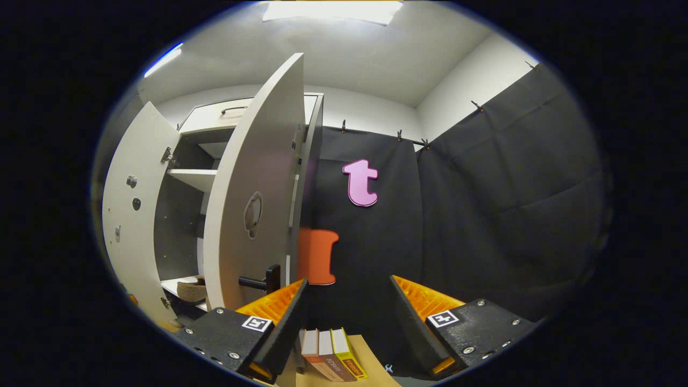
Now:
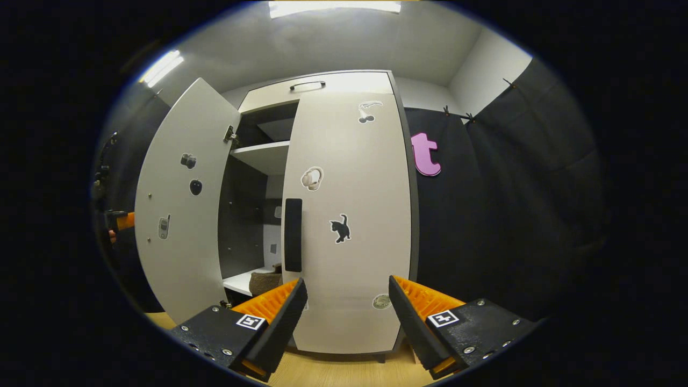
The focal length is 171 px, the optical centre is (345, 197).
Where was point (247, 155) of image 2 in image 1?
[181, 175]
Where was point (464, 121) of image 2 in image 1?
[417, 148]
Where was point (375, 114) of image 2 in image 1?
hidden
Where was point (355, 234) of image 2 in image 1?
hidden
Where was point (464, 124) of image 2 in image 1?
[416, 151]
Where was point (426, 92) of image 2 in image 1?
[390, 115]
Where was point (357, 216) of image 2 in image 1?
hidden
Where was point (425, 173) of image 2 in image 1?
[358, 203]
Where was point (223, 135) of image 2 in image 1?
[161, 157]
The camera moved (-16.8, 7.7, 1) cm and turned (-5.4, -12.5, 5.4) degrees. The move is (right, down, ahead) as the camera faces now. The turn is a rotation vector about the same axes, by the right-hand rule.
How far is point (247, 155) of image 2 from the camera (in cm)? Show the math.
In image 1: (181, 175)
Lens distortion: too large to triangulate
Estimated depth: about 46.4 cm
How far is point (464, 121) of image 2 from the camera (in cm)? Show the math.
In image 1: (417, 148)
Lens distortion: too large to triangulate
Estimated depth: about 84.6 cm
